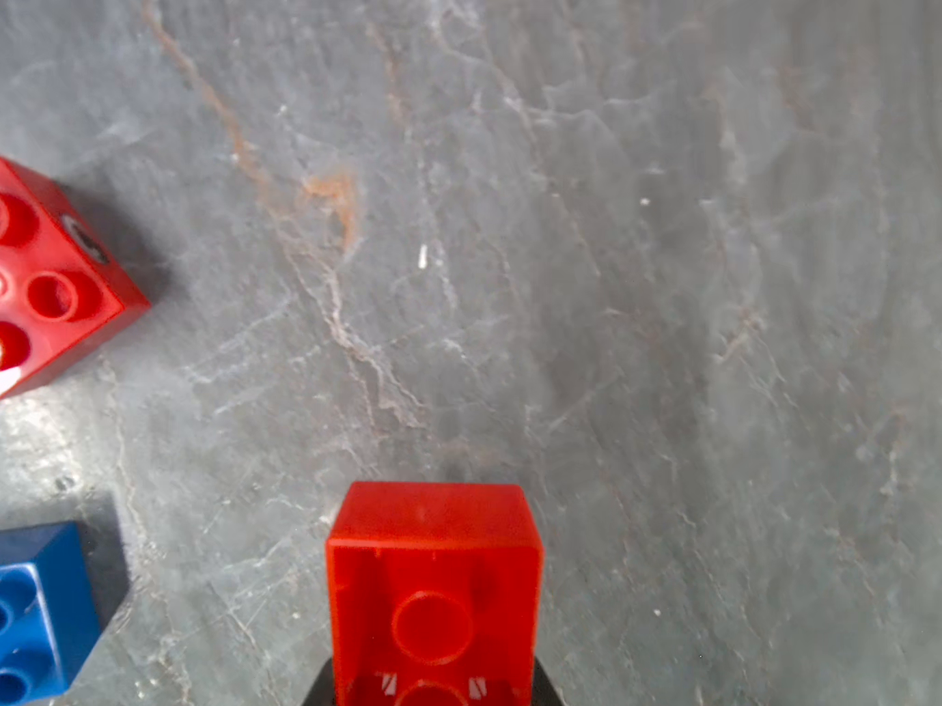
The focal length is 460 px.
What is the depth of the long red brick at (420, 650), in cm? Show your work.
Physical size ≈ 2.9 cm
Opposite edges: (334, 650), (533, 650)
Size in pixels = 533 - 334 = 199 px
Distance from the camera = focal length * physical size / size in pixels = 460 * 2.9 / 199 = 6.7 cm
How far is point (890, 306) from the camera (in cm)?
17.4
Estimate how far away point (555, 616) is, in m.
0.162
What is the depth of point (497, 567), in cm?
6.6
